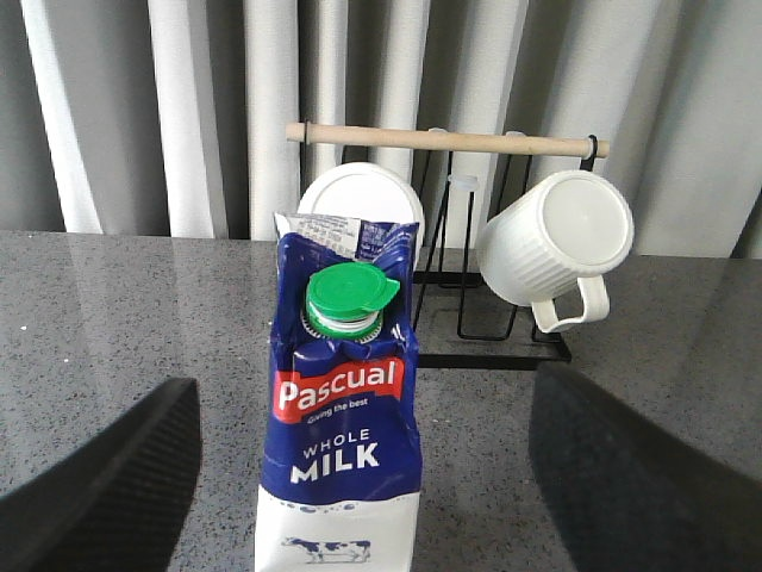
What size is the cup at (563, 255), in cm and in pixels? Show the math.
Real size ≈ 11.3 cm
Edges: (506, 299), (628, 207)
Size in the image = √((628 − 506)² + (299 − 207)²) = 153 px
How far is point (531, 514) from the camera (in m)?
0.37
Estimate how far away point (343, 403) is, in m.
0.22
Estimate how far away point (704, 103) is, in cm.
60.1
